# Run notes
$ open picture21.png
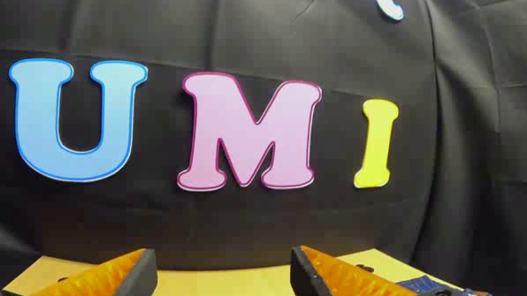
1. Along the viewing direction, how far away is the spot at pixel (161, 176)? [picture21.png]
543mm
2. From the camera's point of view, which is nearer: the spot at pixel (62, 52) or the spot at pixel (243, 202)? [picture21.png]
the spot at pixel (62, 52)
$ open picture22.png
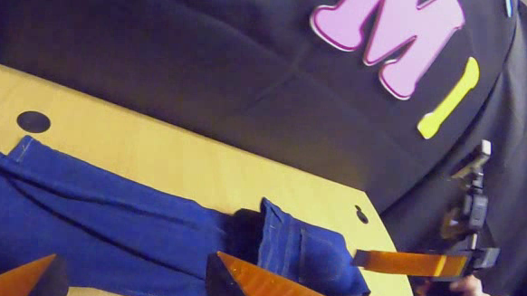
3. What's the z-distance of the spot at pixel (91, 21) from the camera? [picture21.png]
437mm
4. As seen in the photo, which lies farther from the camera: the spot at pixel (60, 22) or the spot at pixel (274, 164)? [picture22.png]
the spot at pixel (274, 164)
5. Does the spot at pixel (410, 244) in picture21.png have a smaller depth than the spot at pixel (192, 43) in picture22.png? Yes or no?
no
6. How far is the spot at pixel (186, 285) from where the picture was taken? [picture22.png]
324mm
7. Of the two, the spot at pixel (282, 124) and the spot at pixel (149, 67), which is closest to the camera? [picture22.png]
the spot at pixel (149, 67)
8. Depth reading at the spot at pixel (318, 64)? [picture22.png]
482mm
